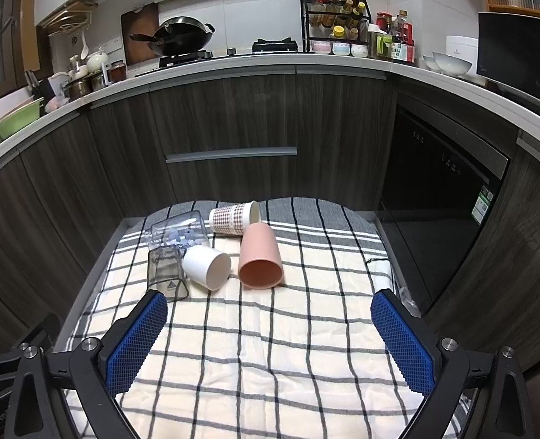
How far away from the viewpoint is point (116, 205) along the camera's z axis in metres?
1.207

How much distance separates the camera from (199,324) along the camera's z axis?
36.2 centimetres

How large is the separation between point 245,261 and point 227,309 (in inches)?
3.52

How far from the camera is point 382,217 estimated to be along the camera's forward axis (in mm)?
1110

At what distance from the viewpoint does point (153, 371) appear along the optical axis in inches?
11.39

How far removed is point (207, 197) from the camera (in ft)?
3.874

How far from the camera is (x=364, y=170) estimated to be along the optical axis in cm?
105.5

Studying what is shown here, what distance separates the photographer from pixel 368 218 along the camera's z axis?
4.010 feet

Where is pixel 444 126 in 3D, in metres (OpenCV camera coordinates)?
(0.494, -0.265, 0.532)

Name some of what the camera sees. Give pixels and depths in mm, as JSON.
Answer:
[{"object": "round plain cup", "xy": [207, 267], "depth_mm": 380}]

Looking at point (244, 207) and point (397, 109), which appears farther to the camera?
point (397, 109)

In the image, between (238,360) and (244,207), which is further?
(244,207)

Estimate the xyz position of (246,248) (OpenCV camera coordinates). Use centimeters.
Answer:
(-3.9, 4.9, 41.0)

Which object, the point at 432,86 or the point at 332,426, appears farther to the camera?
the point at 432,86

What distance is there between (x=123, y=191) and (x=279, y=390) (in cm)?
127.1

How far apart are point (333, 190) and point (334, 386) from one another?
958mm

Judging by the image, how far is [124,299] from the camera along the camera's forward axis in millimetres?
395

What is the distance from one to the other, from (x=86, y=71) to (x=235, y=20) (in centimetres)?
101.4
